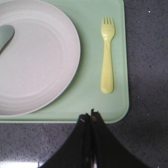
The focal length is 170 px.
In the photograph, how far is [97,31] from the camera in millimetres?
337

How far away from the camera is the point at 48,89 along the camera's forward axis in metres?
0.31

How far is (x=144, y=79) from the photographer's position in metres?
0.31

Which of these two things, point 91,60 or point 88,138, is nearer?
point 88,138

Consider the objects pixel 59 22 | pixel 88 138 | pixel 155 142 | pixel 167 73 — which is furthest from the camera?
pixel 59 22

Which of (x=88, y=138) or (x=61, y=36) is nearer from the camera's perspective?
(x=88, y=138)

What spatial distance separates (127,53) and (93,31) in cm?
8.0

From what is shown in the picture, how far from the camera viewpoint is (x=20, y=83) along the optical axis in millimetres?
316

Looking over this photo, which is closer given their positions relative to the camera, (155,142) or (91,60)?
(155,142)

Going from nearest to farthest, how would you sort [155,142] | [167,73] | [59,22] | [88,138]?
[88,138]
[155,142]
[167,73]
[59,22]

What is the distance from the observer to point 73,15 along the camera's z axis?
0.35 metres

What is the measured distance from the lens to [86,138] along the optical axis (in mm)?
85

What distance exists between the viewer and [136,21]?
0.34m

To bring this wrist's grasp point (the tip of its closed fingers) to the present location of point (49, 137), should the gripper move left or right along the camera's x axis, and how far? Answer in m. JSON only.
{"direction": "left", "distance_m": 0.062}

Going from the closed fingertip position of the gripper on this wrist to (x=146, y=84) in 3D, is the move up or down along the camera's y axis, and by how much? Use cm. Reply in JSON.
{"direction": "up", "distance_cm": 2.9}

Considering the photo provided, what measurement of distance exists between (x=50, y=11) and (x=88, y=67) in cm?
13.2

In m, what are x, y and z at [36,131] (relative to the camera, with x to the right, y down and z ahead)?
(-0.079, 0.079, 0.293)

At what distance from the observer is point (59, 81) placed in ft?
1.01

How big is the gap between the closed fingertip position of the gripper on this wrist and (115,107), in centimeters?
18.2

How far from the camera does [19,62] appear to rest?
1.074 ft

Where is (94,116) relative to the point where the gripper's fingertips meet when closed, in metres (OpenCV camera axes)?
(0.002, -0.009, -0.010)

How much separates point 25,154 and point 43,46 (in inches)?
7.60

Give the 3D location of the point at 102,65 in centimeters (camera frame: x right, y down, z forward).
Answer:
(3.4, -3.4, 31.6)

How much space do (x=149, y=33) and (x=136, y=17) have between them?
42mm

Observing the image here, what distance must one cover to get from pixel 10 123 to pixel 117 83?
19.6 cm

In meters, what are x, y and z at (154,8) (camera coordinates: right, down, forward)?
(0.142, -0.154, 0.347)

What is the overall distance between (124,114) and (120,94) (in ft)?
0.12
